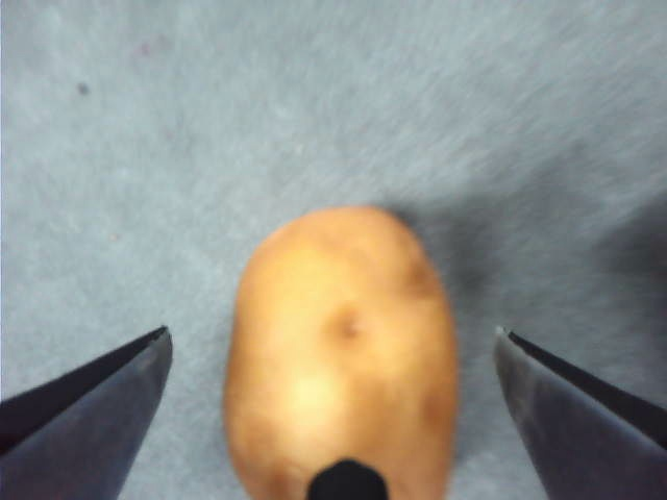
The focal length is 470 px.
### does the potato fall within 10 millimeters of gripper tips
No

